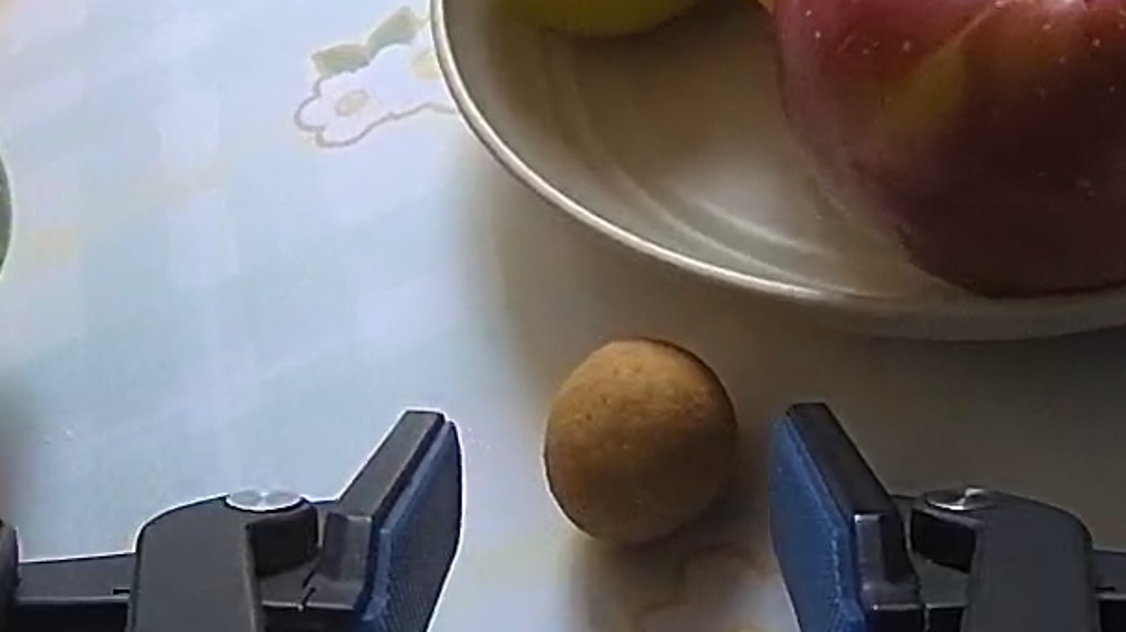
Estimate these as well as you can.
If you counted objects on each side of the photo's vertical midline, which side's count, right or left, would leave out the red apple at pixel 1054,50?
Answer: Left
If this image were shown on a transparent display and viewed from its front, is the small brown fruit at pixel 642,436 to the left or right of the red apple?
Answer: Left
